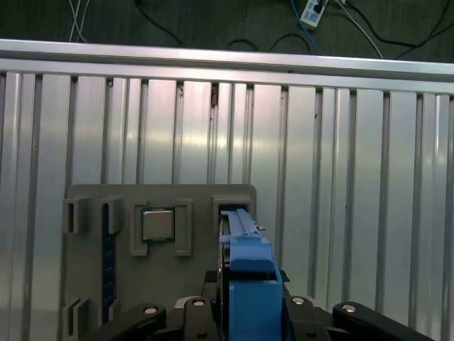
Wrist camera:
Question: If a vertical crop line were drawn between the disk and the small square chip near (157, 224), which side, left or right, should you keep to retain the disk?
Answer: right

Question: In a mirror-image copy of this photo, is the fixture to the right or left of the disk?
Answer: right

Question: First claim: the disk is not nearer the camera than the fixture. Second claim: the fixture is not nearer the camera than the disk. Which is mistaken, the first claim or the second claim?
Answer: the first claim

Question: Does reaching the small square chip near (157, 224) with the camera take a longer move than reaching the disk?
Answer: yes

